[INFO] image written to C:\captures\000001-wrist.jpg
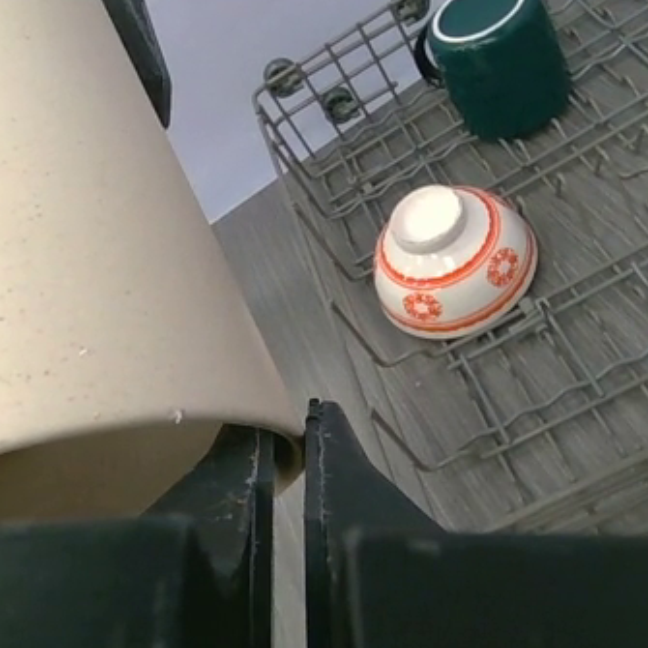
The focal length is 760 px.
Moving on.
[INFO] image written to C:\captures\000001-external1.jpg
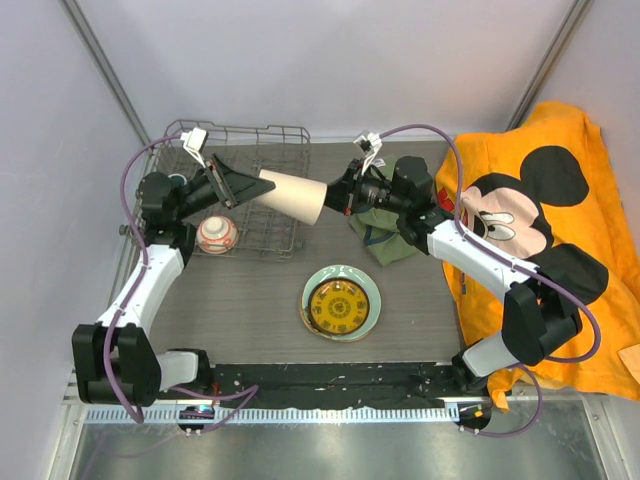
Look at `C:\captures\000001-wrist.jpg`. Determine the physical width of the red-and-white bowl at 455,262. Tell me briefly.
Roughly 10cm.
